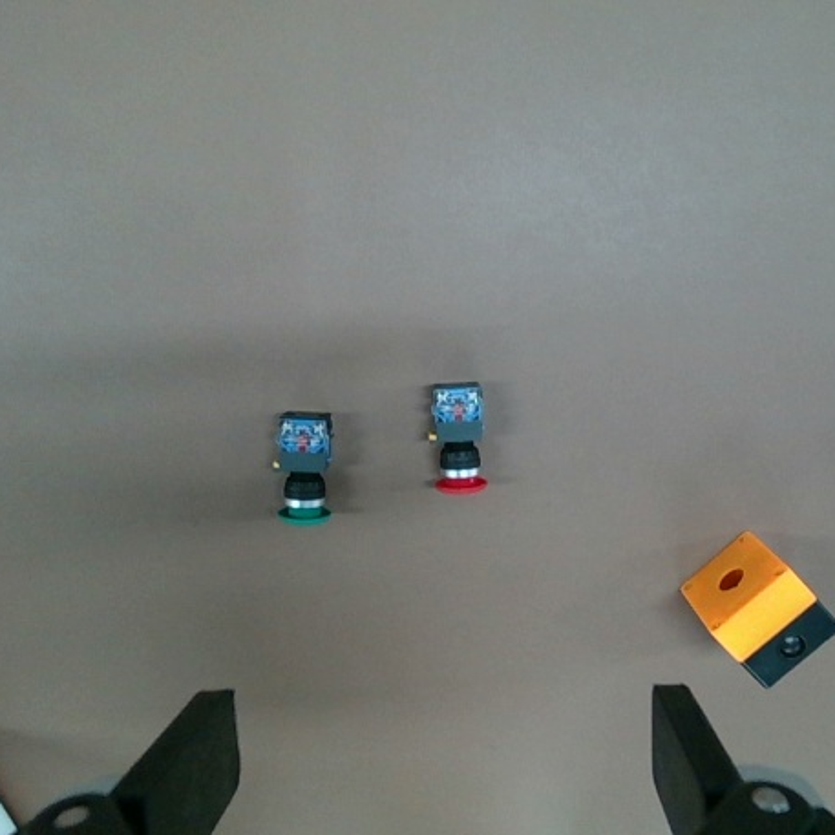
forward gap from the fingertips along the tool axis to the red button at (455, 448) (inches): 13.7
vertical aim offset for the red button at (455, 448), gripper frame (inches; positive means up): 0.6
